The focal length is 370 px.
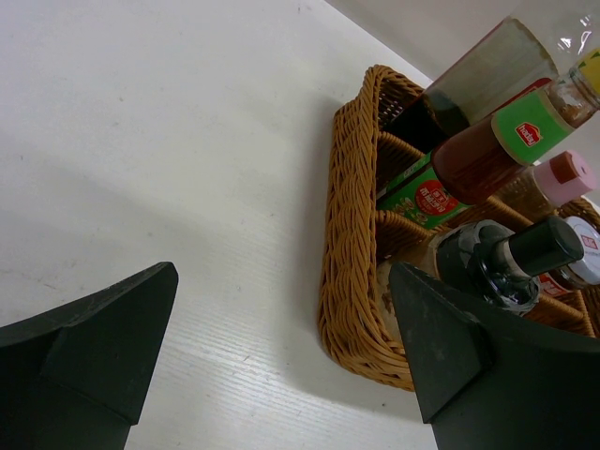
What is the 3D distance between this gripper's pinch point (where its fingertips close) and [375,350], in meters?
0.10

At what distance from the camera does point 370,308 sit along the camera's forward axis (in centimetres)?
21.7

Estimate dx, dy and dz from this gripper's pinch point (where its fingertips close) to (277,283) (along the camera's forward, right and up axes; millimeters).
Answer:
(115, -6, -22)

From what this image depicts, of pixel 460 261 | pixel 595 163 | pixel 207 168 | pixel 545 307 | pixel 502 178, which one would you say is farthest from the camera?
pixel 595 163

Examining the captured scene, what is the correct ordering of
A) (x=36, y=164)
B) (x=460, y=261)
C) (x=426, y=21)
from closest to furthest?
(x=460, y=261), (x=36, y=164), (x=426, y=21)

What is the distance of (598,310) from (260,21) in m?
0.52

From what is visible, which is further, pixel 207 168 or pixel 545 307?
pixel 545 307

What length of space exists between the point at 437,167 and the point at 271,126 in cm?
15.1

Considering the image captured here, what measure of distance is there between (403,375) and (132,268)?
0.18 m

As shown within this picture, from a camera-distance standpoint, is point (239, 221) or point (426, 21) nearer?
point (239, 221)

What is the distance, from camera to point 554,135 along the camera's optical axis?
215mm

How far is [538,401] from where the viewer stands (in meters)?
0.06

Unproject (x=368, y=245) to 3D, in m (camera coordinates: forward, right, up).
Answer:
(0.236, 0.049, -0.010)

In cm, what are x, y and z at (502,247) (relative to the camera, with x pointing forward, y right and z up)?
(18.9, 10.9, -0.9)

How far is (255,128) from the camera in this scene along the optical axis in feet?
1.05

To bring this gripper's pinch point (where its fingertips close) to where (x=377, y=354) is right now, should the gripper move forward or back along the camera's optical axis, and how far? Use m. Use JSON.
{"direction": "forward", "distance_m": 0.064}

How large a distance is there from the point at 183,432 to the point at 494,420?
0.564 feet

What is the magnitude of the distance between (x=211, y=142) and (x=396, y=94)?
0.20 metres

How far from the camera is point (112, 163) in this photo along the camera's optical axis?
0.24 m

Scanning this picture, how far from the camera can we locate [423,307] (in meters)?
0.11

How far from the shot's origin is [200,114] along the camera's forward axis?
0.30 m

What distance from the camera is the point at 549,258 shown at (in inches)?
6.85

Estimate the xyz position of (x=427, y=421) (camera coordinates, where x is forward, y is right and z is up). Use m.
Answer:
(0.110, 0.041, -0.058)

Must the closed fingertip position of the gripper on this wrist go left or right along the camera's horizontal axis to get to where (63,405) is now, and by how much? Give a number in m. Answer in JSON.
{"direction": "left", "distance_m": 0.045}

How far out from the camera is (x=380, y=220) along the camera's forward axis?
257mm

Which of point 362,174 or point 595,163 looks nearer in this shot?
point 362,174

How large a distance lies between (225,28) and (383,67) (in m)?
0.16
